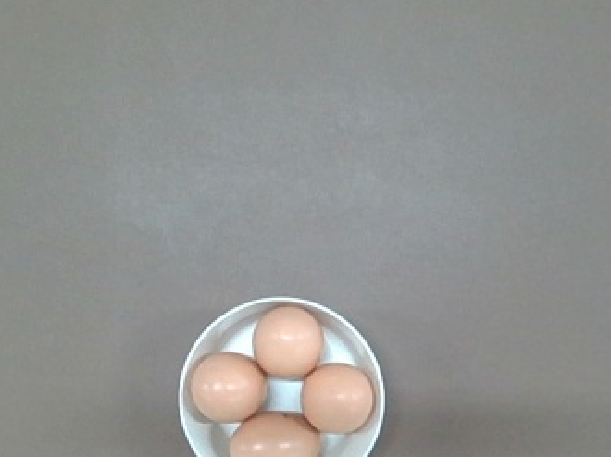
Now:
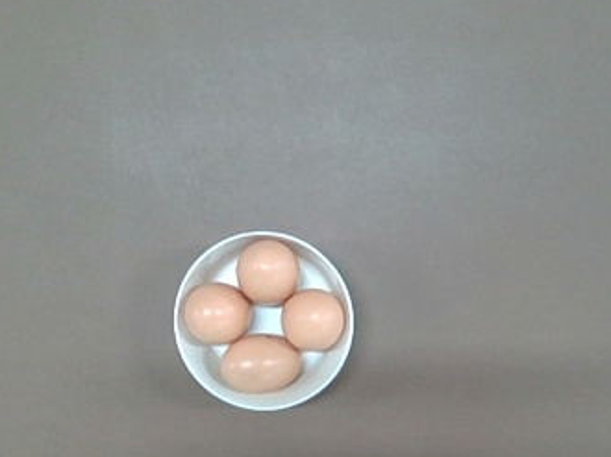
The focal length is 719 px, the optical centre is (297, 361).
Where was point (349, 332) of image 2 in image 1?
[378, 413]
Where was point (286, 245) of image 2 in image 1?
[309, 313]
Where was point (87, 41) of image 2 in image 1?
[96, 79]
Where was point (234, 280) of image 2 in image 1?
[249, 349]
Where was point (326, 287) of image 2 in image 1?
[353, 361]
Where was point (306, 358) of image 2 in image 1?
[327, 439]
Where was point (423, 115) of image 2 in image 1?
[465, 174]
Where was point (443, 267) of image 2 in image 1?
[482, 342]
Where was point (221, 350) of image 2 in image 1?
[231, 429]
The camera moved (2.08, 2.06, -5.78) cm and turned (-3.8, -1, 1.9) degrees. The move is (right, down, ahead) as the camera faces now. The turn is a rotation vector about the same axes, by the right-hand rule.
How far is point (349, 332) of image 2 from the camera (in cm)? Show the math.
Match in image 1: (378, 413)
Lens distortion: small
Without the rotation = (378, 413) rotated by (3.8, 1, -1.9) degrees = (391, 362)
Disparity in x = 391 - 349 = 42 px
Pixels from centre = 391 - 297 = 94 px
Depth = (focal length * move right - pixels from centre * move ahead) / disparity = (719 * 2.08 - 94 * (-5.78)) / 42 = (1495.52 - (-543.32)) / 42 = 2038.84 / 42 = 48.5 cm
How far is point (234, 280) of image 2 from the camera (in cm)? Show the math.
Match in image 1: (249, 349)
Lens distortion: small
Without the rotation = (249, 349) rotated by (3.8, 1, -1.9) degrees = (260, 303)
Disparity in x = 260 - 234 = 26 px
Pixels from centre = 260 - 297 = -37 px
Depth = (focal length * move right - pixels from centre * move ahead) / disparity = (719 * 2.08 - (-37) * (-5.78)) / 26 = (1495.52 - 213.86) / 26 = 1281.66 / 26 = 49.3 cm
